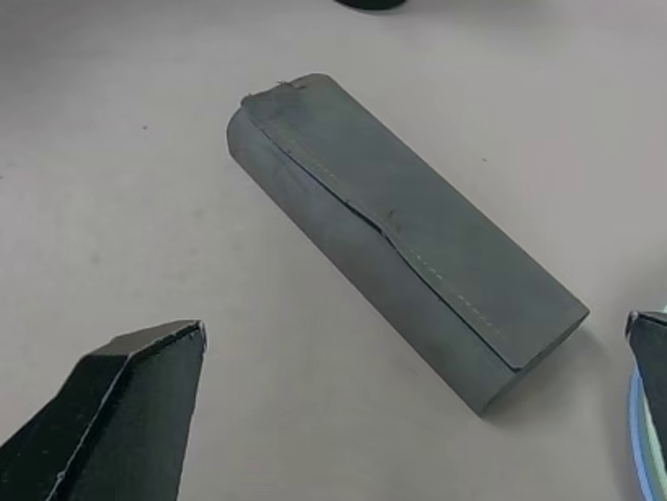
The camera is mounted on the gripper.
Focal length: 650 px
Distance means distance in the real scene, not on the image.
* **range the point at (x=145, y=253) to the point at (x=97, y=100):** 8.9 cm
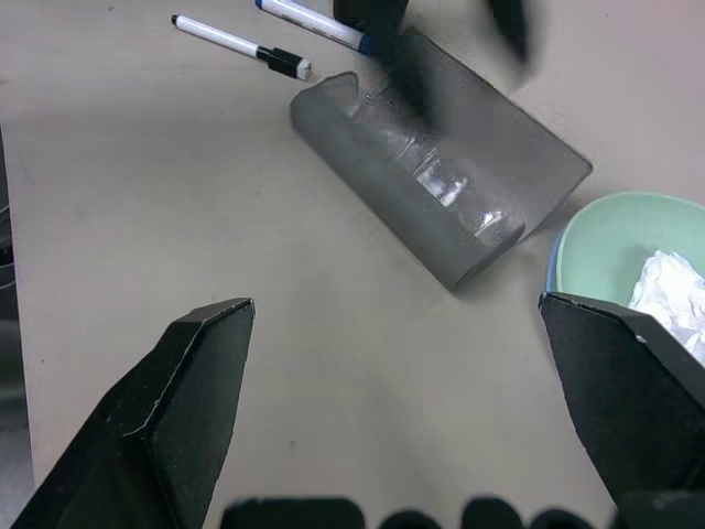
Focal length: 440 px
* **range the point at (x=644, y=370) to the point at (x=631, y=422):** 1.0 cm
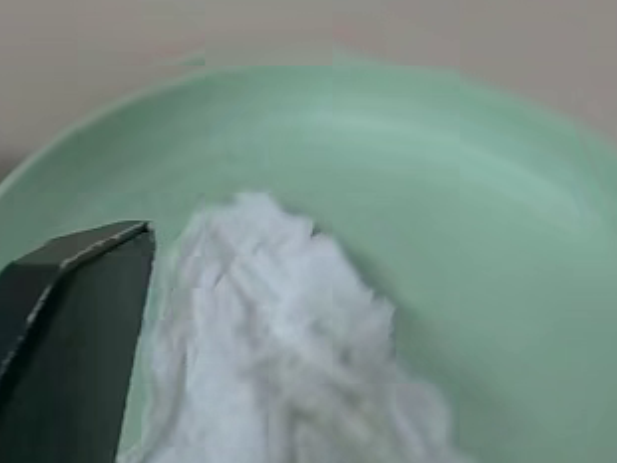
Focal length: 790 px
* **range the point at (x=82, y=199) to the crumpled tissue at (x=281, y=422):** 7.4 cm
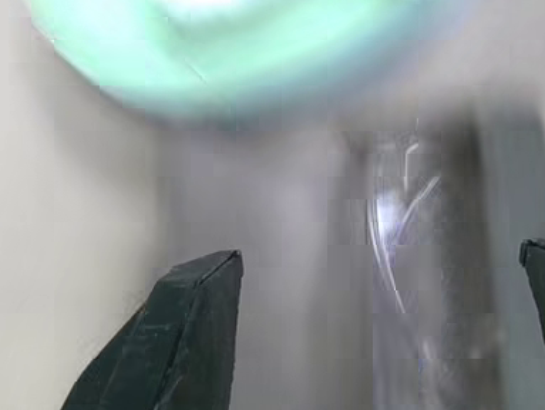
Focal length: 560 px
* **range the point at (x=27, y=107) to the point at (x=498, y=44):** 18.0 cm
